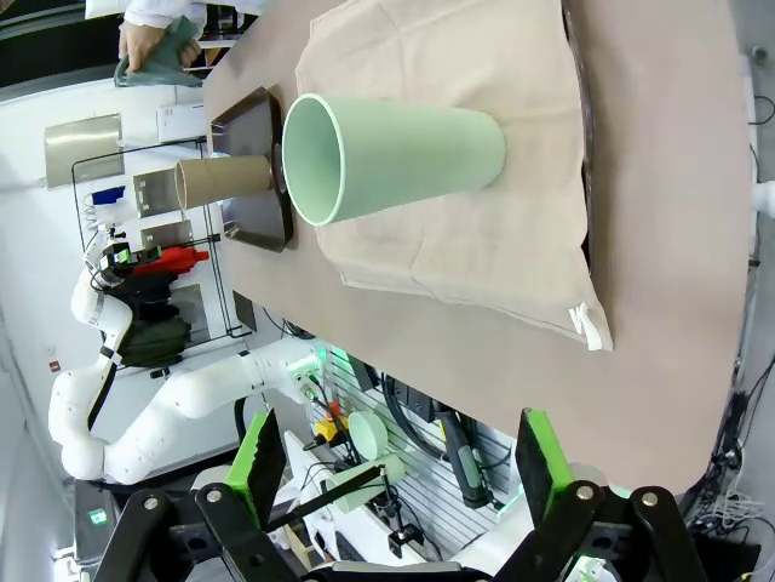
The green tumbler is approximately 7 cm in width.
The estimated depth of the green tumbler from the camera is 26 cm.
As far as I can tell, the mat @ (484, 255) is 37 cm from the camera.
